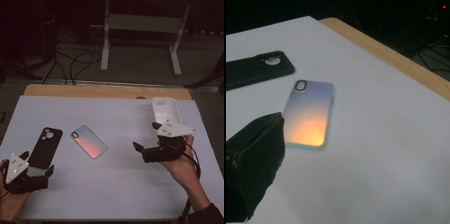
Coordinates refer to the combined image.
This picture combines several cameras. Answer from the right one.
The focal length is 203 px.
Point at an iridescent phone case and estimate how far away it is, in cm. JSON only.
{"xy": [309, 114], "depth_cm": 33.0}
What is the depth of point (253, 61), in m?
0.402
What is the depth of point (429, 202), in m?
0.258
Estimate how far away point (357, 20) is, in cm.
151.1
